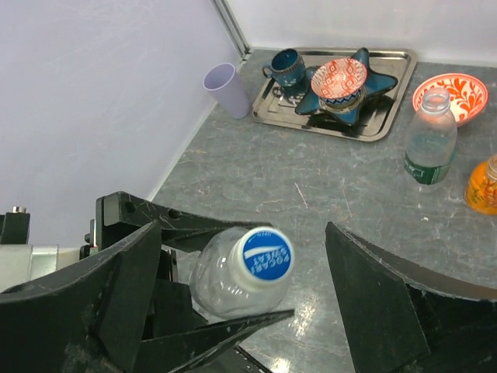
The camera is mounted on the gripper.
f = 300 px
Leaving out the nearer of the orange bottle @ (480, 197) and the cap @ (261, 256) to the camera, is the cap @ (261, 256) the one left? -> no
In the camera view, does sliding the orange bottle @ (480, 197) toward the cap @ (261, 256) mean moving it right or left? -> left
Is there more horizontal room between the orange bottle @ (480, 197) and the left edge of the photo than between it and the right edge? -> yes
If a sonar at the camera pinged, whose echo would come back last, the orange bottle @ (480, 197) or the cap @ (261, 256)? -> the orange bottle
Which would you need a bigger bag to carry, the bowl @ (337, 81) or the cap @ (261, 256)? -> the bowl
